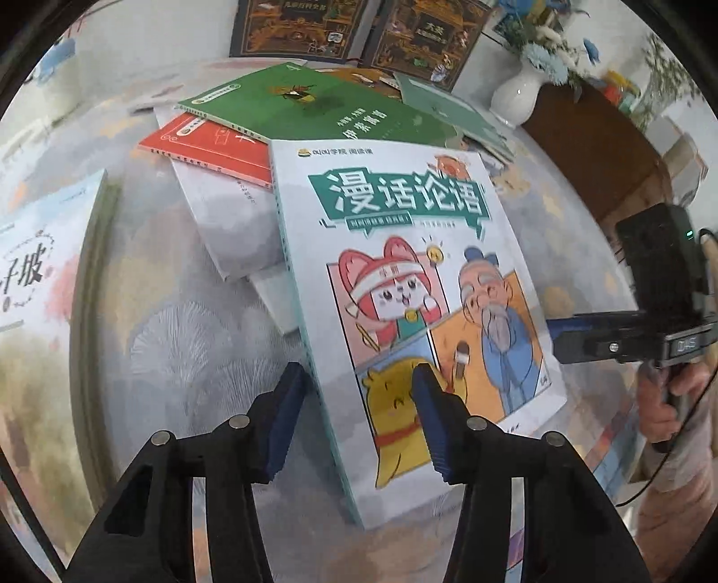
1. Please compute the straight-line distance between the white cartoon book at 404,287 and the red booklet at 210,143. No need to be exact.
Approximately 16 centimeters.
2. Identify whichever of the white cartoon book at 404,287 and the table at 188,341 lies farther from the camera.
The white cartoon book.
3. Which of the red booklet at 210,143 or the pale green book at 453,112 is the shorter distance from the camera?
The red booklet.
